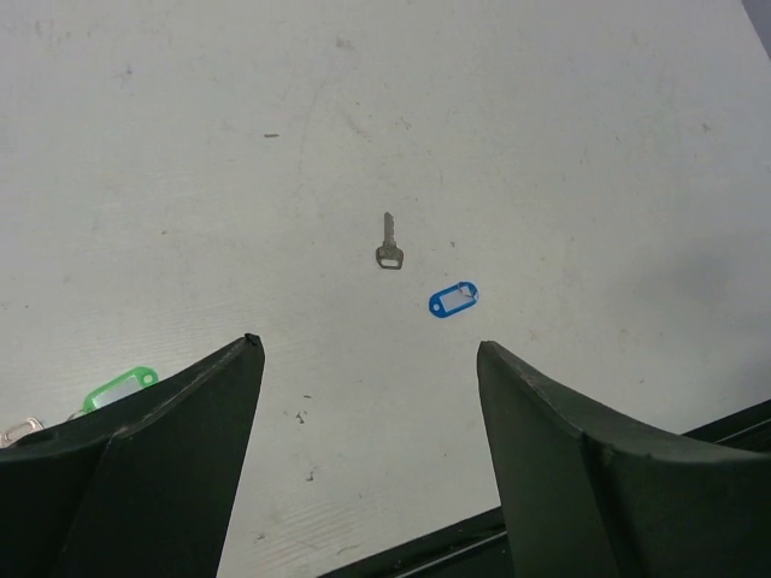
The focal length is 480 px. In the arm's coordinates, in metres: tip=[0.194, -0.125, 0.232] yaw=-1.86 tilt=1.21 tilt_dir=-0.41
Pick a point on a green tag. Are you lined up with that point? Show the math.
Green tag: at (127, 379)
Going straight down, the gripper lands at: (291, 403)
Gap right in the image ≈ -0.114 m
Gap up in the image ≈ 0.011 m
Image right, in the arm's axes = (cos(yaw), sin(yaw)) = (cos(-1.86), sin(-1.86)) = (-0.285, -0.958)
Image up, in the arm's axes = (-sin(yaw), cos(yaw)) = (0.958, -0.285)
Move = gap right × image right + gap up × image up = -0.114 × (-0.285, -0.958) + 0.011 × (0.958, -0.285) = (0.043, 0.106) m
Target = tip + move = (0.194, -0.125) + (0.043, 0.106) = (0.237, -0.019) m
Length of the move = √(0.043² + 0.106²) = 0.114 m
Lined up (within 0.02 m)? 0.114 ≥ 0.02, so no
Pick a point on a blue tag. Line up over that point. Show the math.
Blue tag: at (461, 295)
Going straight down, the gripper lands at: (291, 403)
Gap right in the image ≈ 0.140 m
Gap up in the image ≈ 0.096 m
Image right, in the arm's axes = (cos(yaw), sin(yaw)) = (cos(-1.86), sin(-1.86)) = (-0.285, -0.958)
Image up, in the arm's axes = (-sin(yaw), cos(yaw)) = (0.958, -0.285)
Move = gap right × image right + gap up × image up = 0.140 × (-0.285, -0.958) + 0.096 × (0.958, -0.285) = (0.052, -0.161) m
Target = tip + move = (0.194, -0.125) + (0.052, -0.161) = (0.246, -0.286) m
Length of the move = √(0.052² + (-0.161)²) = 0.169 m
Lined up to begin with (within 0.02 m)? 0.169 ≥ 0.02, so no
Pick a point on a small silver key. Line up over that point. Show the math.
Small silver key: at (389, 255)
Going straight down, the gripper lands at: (291, 403)
Gap right in the image ≈ 0.074 m
Gap up in the image ≈ 0.124 m
Image right, in the arm's axes = (cos(yaw), sin(yaw)) = (cos(-1.86), sin(-1.86)) = (-0.285, -0.958)
Image up, in the arm's axes = (-sin(yaw), cos(yaw)) = (0.958, -0.285)
Move = gap right × image right + gap up × image up = 0.074 × (-0.285, -0.958) + 0.124 × (0.958, -0.285) = (0.098, -0.106) m
Target = tip + move = (0.194, -0.125) + (0.098, -0.106) = (0.292, -0.231) m
Length of the move = √(0.098² + (-0.106)²) = 0.144 m
Lined up to begin with (within 0.02 m)? 0.144 ≥ 0.02, so no
